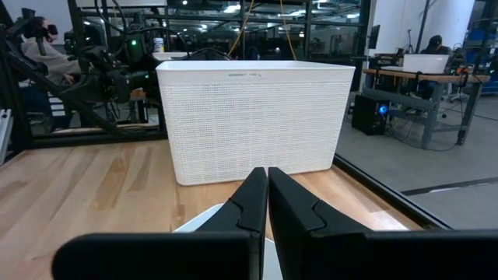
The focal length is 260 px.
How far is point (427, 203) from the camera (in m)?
2.037
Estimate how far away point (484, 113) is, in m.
4.785
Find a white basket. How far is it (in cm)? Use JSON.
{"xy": [254, 111], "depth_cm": 45.2}
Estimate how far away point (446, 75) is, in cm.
272.1
